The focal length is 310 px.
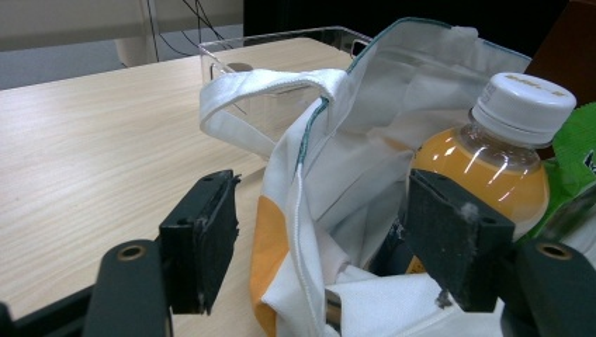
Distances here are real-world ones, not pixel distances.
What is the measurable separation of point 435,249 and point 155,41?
1802mm

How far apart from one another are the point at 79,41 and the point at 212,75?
1.41m

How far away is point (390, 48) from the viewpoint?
0.757ft

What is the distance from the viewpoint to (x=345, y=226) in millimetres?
263

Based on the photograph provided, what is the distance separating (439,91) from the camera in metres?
0.28

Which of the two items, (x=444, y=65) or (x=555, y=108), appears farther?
(x=444, y=65)

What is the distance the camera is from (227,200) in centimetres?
8.8

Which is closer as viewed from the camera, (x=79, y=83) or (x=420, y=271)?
(x=420, y=271)

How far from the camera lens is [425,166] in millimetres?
143

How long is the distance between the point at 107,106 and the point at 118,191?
169 millimetres

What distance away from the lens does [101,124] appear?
352 mm

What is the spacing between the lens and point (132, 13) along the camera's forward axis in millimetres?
1439

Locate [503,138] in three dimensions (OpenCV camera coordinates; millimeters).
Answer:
(81, -12, 120)

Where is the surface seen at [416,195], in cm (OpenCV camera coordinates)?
(3.6, 0.8, 9.2)

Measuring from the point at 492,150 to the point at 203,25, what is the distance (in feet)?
5.94

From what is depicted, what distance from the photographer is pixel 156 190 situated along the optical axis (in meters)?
0.28

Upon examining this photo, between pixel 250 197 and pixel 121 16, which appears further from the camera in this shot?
pixel 121 16

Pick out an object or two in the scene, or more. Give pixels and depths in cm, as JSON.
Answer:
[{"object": "bottle", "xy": [494, 160], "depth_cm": 12.6}]
